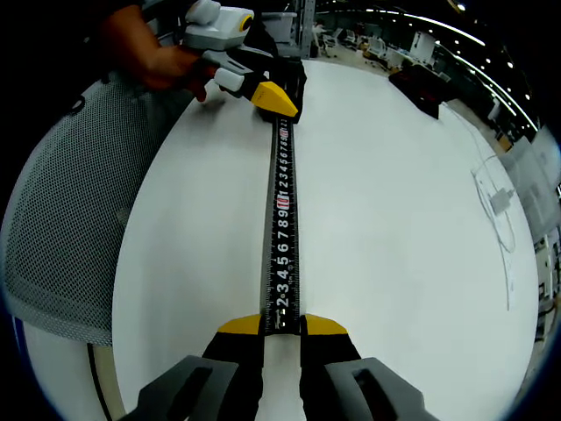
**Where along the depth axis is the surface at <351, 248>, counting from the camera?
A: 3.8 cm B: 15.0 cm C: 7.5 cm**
B

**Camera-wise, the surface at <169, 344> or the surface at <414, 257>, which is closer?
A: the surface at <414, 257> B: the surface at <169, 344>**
B

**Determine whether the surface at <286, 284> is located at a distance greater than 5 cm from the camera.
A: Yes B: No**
A

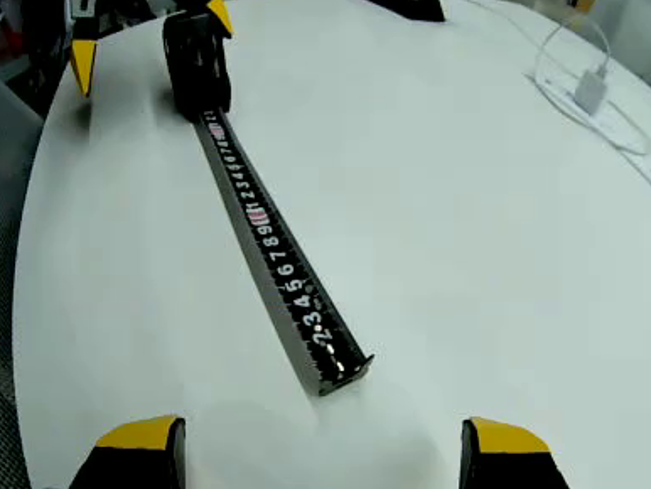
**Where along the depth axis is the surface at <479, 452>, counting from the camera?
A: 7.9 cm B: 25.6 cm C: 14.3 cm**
A

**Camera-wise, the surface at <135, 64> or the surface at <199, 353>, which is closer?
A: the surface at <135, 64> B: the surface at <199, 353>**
B

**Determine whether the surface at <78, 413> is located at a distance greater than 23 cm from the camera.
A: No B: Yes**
A

